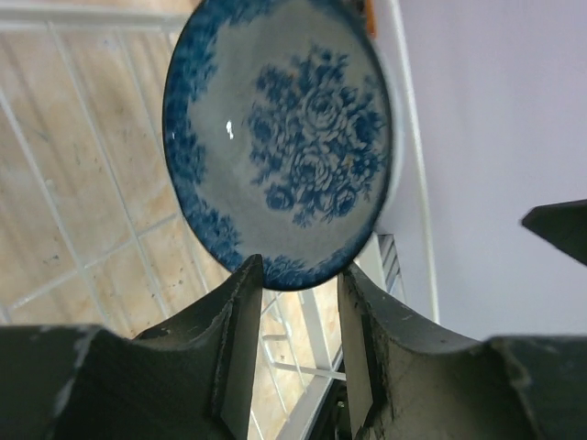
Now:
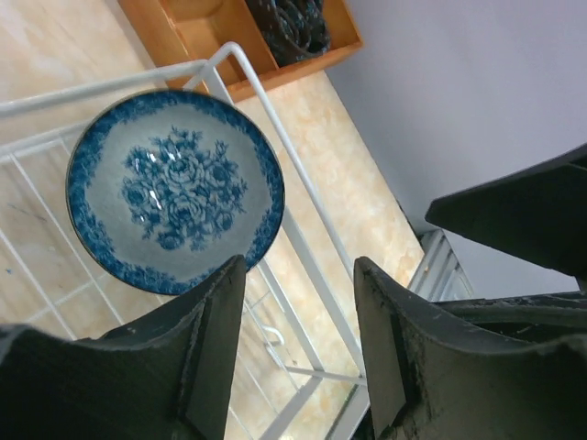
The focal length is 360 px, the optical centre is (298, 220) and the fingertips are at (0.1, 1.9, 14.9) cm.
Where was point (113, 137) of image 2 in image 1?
[235, 45]
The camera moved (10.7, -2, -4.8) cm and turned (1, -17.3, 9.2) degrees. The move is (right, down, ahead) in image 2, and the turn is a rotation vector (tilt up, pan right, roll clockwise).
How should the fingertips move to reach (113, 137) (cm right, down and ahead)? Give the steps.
Same point in image 1: (235, 45)
Lens distortion: small
Corrected for the turn = (235, 45) rotated by (-1, 17.3, -9.2) degrees = (318, 59)
Parallax in x = 318 − 113 = 205 px
Pixels from centre = 318 − 298 = 20 px
Depth = (focal length × move right − pixels from centre × move ahead) ÷ parallax = (360 × 10.7 − 20 × (-4.8)) ÷ 205 = (3852 − (-96)) ÷ 205 = 3948 ÷ 205 = 19.3 cm
Right of the camera = (x − centre x) × depth ÷ focal length = (113 − 298) × 19.3 ÷ 360 = -9.9 cm
Down from the camera = (y − centre y) × depth ÷ focal length = (137 − 220) × 19.3 ÷ 360 = -4.4 cm
Offset = (right, down, depth) − fingertips = (-9.9, -4.4, 19.3) − (0.1, 1.9, 14.9) = (-10.0, -6.3, 4.4) cm
If I closed now, would that point be between the fingertips? no
